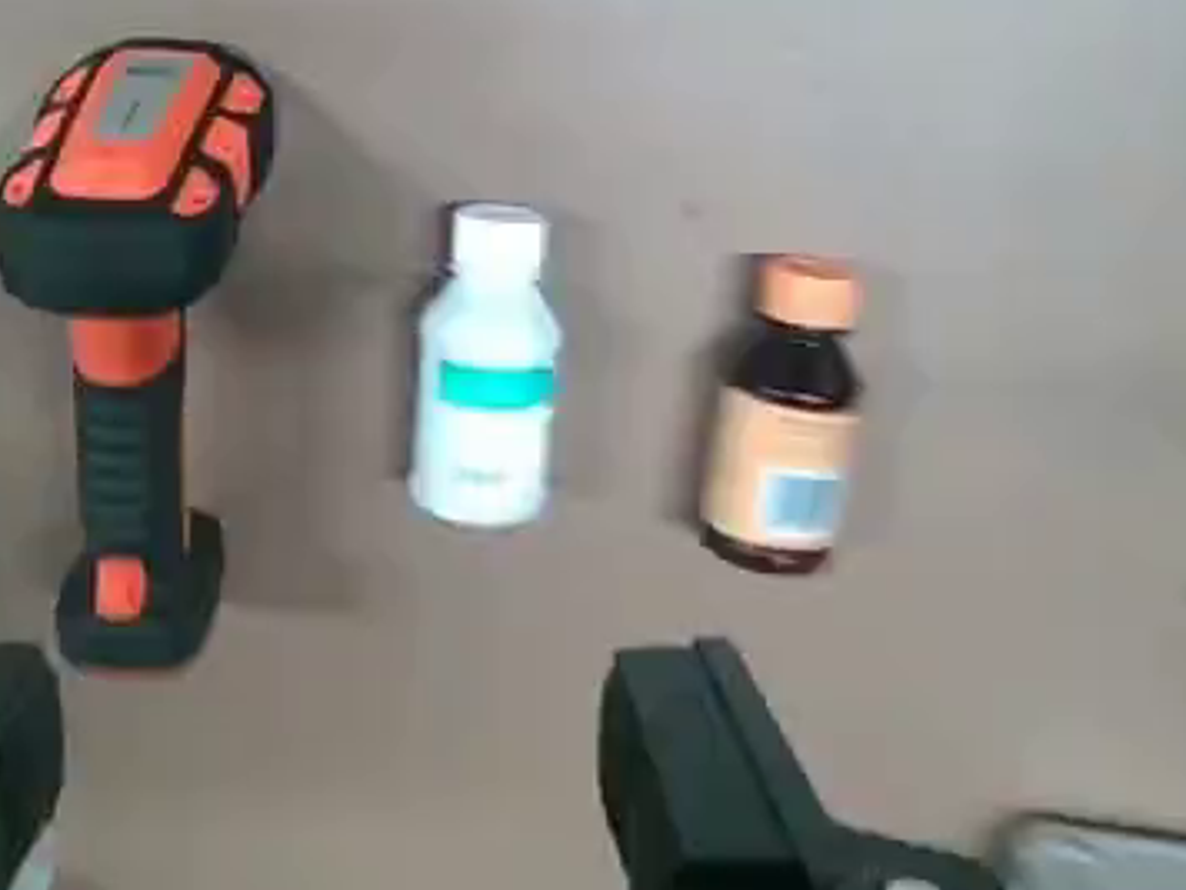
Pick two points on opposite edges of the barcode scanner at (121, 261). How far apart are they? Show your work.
Physical size ≈ 19.7 cm
Edge pixels: (73, 661), (149, 39)
Apparent size = √((149 - 73)² + (661 - 39)²) = 627 px
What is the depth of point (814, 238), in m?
0.43
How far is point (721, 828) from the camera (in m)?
0.10
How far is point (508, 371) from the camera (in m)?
0.41
